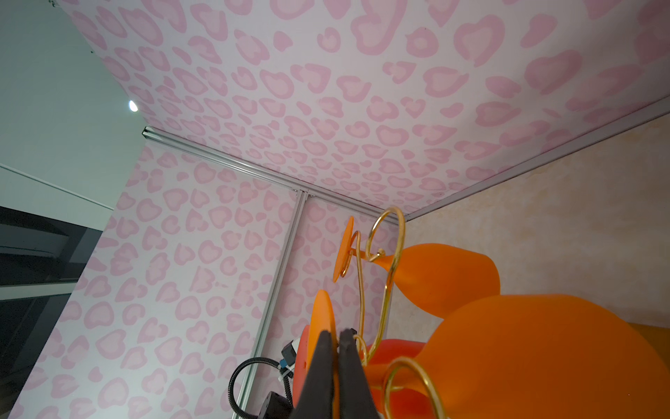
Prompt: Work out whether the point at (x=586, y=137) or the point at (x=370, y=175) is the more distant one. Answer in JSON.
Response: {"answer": "point at (x=370, y=175)"}

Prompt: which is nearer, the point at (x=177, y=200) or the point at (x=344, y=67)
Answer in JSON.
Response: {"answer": "point at (x=344, y=67)"}

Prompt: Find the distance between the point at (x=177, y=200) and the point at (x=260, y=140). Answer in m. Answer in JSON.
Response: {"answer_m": 0.35}

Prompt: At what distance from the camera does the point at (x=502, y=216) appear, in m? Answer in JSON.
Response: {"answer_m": 0.47}

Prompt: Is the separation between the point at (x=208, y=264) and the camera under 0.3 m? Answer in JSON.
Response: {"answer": false}

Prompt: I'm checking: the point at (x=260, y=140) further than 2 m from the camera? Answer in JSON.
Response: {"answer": false}

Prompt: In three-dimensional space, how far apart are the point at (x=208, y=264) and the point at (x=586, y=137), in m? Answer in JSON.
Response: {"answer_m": 0.95}

